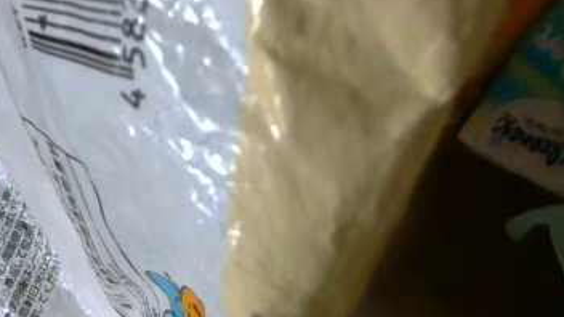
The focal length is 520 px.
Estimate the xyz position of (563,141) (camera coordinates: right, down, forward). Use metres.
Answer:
(0.093, -0.005, 0.194)

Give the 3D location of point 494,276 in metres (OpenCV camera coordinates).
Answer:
(0.084, 0.048, 0.223)

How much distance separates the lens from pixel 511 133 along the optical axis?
0.668 feet

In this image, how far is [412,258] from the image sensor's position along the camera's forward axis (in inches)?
9.42

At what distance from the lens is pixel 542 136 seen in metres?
0.198

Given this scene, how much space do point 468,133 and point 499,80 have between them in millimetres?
22

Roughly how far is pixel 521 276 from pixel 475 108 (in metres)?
0.068

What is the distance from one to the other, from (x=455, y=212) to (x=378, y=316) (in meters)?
0.057

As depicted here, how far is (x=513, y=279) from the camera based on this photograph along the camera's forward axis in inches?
8.65

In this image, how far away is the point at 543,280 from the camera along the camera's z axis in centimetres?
21.5

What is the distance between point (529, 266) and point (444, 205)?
39 millimetres

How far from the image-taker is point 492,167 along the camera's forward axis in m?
0.233

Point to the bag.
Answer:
[161, 152]

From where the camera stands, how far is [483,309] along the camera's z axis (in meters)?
0.222

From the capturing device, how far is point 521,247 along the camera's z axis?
0.221 m
